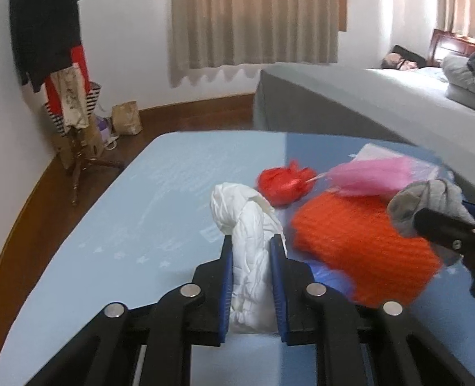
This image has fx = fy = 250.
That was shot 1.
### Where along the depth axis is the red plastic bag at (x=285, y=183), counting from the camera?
Measured from the camera, the red plastic bag at (x=285, y=183) is 11.6 inches away.

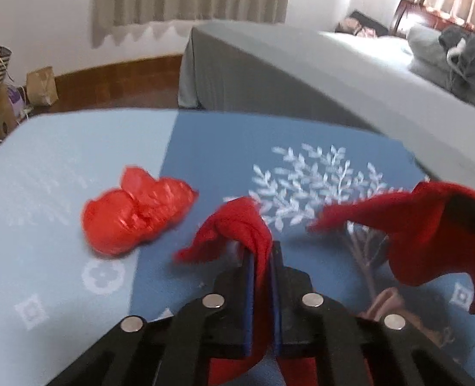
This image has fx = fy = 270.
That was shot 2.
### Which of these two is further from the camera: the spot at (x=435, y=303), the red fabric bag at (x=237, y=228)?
Measured from the camera, the farther of the spot at (x=435, y=303) and the red fabric bag at (x=237, y=228) is the spot at (x=435, y=303).

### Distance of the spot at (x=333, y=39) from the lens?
The spot at (x=333, y=39) has a depth from the camera of 53.2 inches.

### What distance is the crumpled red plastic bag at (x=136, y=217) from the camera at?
From the lens, the crumpled red plastic bag at (x=136, y=217) is about 6.4 inches away.

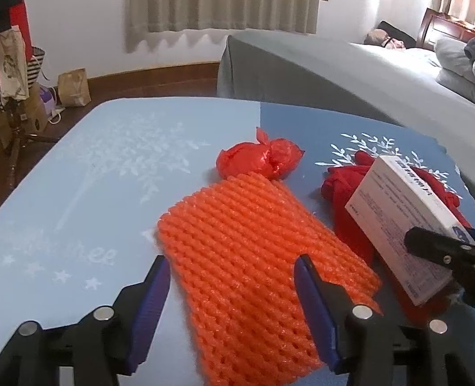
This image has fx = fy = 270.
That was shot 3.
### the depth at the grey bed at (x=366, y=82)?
The depth of the grey bed at (x=366, y=82) is 31.0 inches.

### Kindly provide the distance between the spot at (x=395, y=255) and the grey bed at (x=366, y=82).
The spot at (x=395, y=255) and the grey bed at (x=366, y=82) are 31.8 inches apart.

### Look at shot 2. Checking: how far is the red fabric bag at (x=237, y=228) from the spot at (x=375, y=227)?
The distance separating the red fabric bag at (x=237, y=228) and the spot at (x=375, y=227) is roughly 4.2 inches.

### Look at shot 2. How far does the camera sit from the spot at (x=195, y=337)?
The camera is separated from the spot at (x=195, y=337) by 2.5 inches.

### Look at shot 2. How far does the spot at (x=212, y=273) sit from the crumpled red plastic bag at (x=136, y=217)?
The spot at (x=212, y=273) lies at a distance from the crumpled red plastic bag at (x=136, y=217) of about 2.5 inches.

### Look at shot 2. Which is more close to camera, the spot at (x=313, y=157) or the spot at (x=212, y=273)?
For the spot at (x=313, y=157) versus the spot at (x=212, y=273), closer to the camera is the spot at (x=212, y=273).

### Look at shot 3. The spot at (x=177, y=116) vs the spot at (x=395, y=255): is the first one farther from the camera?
Yes.

